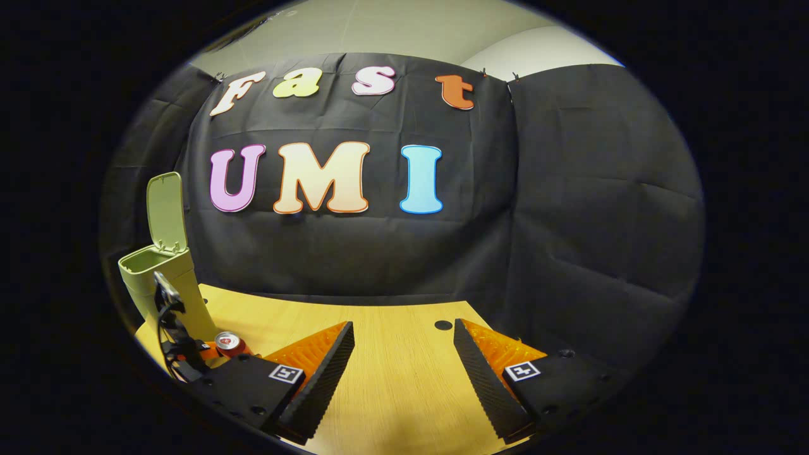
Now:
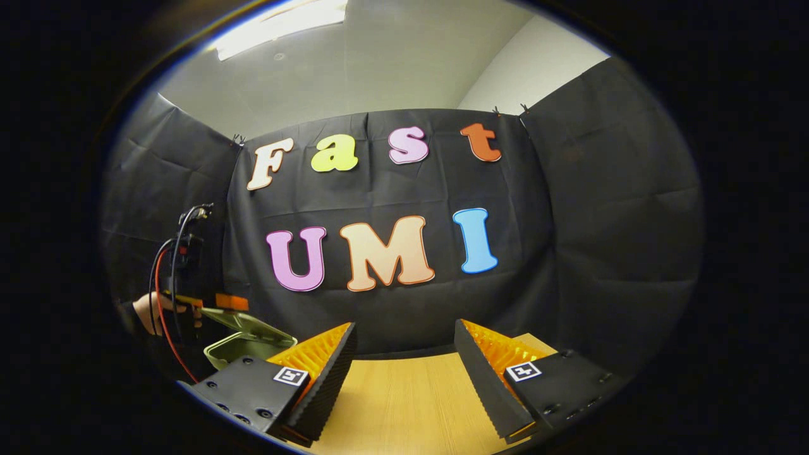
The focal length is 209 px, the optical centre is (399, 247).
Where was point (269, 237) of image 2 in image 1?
[213, 157]
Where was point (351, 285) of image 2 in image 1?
[277, 206]
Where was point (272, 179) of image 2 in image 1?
[233, 105]
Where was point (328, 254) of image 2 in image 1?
[262, 172]
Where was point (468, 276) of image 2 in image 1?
[406, 216]
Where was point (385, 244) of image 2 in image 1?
[321, 165]
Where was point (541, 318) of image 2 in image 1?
[484, 286]
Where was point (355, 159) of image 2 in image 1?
[316, 87]
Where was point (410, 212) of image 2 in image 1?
[356, 138]
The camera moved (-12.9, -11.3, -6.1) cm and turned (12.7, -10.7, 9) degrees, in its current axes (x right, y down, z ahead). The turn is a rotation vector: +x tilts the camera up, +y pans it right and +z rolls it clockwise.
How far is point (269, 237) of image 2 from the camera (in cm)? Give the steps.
Same point in image 1: (213, 157)
Lens distortion: too large to triangulate
Estimated depth ≈ 76.4 cm
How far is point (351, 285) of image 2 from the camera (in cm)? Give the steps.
Same point in image 1: (277, 206)
Lens distortion: too large to triangulate
Estimated depth ≈ 79.8 cm
